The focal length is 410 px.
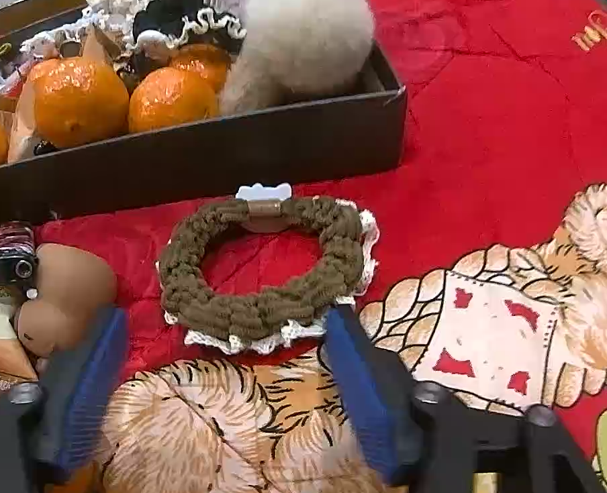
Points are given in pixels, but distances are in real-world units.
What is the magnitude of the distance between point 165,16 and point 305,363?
18.4 cm

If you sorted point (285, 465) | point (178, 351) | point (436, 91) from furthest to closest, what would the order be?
point (436, 91)
point (178, 351)
point (285, 465)

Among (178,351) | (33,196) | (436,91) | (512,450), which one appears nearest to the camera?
(512,450)

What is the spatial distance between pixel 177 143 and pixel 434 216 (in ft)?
0.34

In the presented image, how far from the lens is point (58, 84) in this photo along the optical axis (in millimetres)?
132

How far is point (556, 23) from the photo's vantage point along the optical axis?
9.97 inches

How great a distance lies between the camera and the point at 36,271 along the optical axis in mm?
119

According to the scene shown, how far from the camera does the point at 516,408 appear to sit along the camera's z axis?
0.359ft

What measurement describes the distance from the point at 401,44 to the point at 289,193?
5.95 inches

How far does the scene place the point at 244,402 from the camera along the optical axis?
4.80 inches

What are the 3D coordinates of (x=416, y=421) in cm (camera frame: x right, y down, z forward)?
(2.4, 3.5, 7.6)

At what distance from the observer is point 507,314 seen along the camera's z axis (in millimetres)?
129

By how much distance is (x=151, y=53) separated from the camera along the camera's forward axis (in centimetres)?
17.9

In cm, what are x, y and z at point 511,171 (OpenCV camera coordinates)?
(9.6, -3.1, 16.9)

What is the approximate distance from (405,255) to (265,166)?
6.6cm

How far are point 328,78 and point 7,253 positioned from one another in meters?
0.14

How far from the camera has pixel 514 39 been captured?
0.784ft

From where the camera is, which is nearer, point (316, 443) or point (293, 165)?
point (316, 443)

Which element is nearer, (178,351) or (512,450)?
(512,450)

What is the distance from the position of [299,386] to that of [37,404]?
0.08m

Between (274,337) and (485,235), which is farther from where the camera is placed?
(485,235)

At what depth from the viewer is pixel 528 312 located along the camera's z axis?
12.9 centimetres

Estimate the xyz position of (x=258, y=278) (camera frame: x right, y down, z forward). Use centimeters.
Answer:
(-1.6, 1.1, 14.9)
